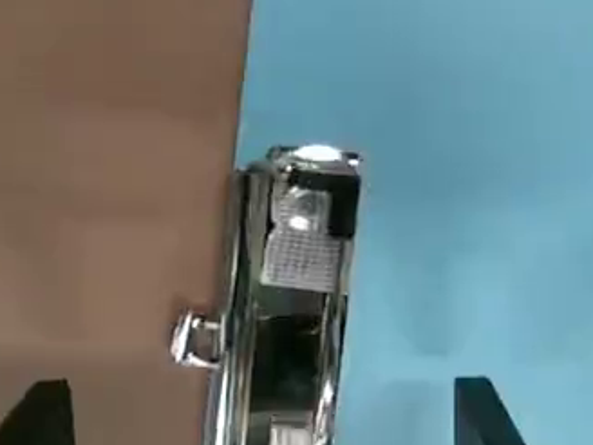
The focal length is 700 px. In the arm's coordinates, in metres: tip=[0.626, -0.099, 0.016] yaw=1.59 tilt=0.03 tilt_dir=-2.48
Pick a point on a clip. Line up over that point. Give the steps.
Clip: pixel (288, 346)
Going straight down, the gripper lands at: (269, 387)
Offset right in the picture ≈ 0.004 m
Offset up in the picture ≈ 0.010 m
Picture right, in the arm's axes = (cos(yaw), sin(yaw)) = (cos(1.59), sin(1.59)) = (-0.019, 1.000)
Picture up, in the arm's axes = (-sin(yaw), cos(yaw)) = (-1.000, -0.019)
Move = offset right × picture right + offset up × picture up = 0.004 × (-0.019, 1.000) + 0.010 × (-1.000, -0.019) = (-0.010, 0.004) m
Target = tip + move = (0.626, -0.099) + (-0.010, 0.004) = (0.616, -0.095) m
Distance to move = √((-0.010)² + 0.004²) = 0.011 m
Lined up to begin with (within 0.02 m)? 0.011 < 0.02, so yes
